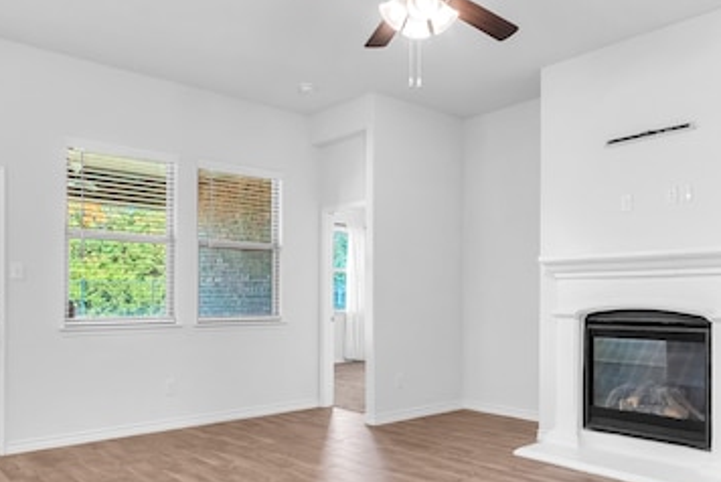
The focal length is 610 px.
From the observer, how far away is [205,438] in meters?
4.87

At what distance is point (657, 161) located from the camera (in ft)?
12.9

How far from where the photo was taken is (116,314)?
512 centimetres

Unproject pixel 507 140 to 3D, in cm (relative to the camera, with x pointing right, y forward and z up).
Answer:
(142, 577, 95)

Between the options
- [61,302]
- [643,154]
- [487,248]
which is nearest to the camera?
[643,154]

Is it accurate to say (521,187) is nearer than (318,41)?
No

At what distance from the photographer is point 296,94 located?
18.5 ft

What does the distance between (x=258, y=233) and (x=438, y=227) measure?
1.73m

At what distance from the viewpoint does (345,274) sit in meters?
11.0

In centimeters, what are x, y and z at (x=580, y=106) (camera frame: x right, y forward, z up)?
(165, 445, 100)

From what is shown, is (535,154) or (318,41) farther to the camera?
(535,154)

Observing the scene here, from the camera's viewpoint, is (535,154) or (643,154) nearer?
(643,154)

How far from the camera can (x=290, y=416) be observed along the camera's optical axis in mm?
5682

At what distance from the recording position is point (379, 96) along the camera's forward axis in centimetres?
556

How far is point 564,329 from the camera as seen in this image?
4307 millimetres

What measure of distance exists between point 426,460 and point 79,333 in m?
2.84

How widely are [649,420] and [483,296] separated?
229 centimetres

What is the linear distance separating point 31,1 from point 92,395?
2.79m

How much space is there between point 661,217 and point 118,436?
4393 mm

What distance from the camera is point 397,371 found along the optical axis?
5.47 m

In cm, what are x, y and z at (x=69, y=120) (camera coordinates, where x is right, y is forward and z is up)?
(-219, 499, 90)

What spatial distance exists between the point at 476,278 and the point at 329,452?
2432mm

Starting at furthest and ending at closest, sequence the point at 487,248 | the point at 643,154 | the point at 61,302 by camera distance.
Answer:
the point at 487,248 > the point at 61,302 > the point at 643,154
